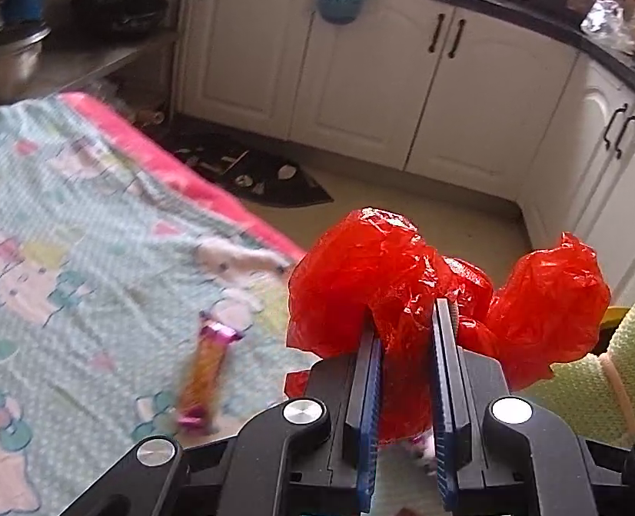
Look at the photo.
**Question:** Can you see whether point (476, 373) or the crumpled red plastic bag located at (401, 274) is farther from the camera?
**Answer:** crumpled red plastic bag located at (401, 274)

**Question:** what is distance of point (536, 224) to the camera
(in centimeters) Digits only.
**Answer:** 136

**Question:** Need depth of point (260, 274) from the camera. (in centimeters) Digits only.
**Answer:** 40

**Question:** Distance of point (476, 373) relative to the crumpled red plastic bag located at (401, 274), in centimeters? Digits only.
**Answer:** 3

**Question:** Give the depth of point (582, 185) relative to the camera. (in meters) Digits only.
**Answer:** 1.09

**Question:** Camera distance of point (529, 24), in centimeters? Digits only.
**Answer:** 118

